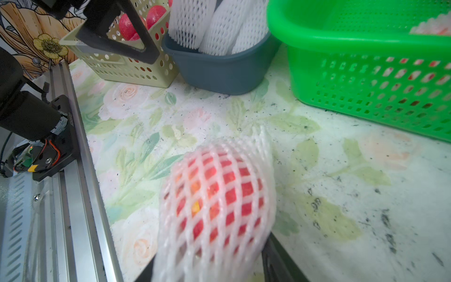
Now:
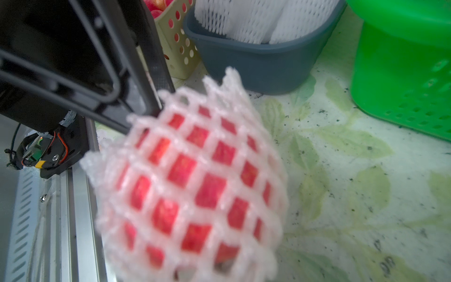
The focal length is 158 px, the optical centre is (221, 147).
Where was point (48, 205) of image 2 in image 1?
[42, 204]
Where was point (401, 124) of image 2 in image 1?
[326, 109]
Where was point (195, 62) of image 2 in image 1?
[174, 73]
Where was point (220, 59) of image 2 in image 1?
[194, 69]
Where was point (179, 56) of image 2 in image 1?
[160, 69]
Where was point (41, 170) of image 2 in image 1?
[33, 173]
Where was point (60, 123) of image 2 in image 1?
[51, 131]
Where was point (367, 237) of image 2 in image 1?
[303, 187]
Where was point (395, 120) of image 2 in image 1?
[320, 105]
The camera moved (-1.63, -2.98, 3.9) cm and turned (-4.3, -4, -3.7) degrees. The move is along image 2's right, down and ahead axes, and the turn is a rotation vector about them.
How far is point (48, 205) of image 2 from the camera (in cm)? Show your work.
In image 1: (42, 204)
Lens distortion: small
With the camera's turn undone = (42, 204) rotated by (4.3, 4, 3.7) degrees = (66, 177)
Parallax in y = 177 − 205 = -28 px
Pixels from centre = 177 − 147 = 30 px
Depth = (focal length × move down − pixels from centre × move ahead) ÷ parallax = (158 × (-2.98) − 30 × 3.9) ÷ (-28) = (-470.84 − 117) ÷ (-28) = -587.84 ÷ (-28) = 21.0 cm
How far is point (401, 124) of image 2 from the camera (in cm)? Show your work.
In image 1: (326, 109)
Lens distortion: small
With the camera's turn undone = (326, 109) rotated by (4.3, 4, 3.7) degrees = (348, 102)
Parallax in x = 348 − 401 = -53 px
Pixels from centre = 348 − 221 = 127 px
Depth = (focal length × move right − pixels from centre × move ahead) ÷ parallax = (158 × (-1.63) − 127 × 3.9) ÷ (-53) = (-257.54 − 495.3) ÷ (-53) = -752.84 ÷ (-53) = 14.2 cm
